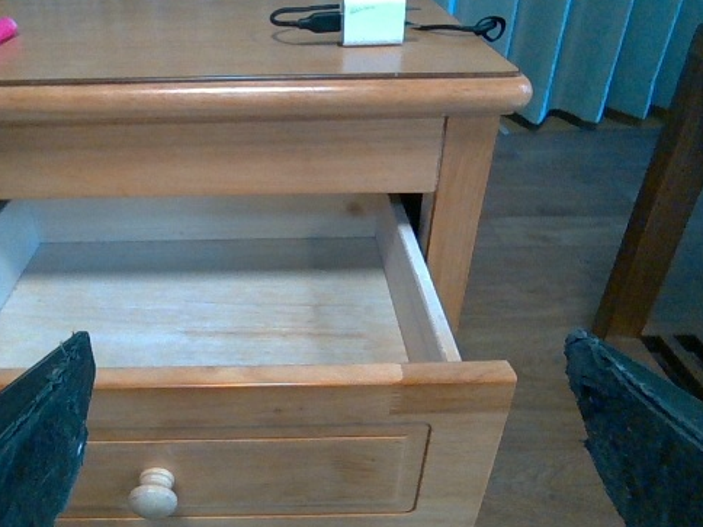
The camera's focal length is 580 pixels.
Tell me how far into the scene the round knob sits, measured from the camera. Around 295 millimeters
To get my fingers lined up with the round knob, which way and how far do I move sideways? Left by 69 millimeters
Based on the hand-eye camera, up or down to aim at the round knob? Down
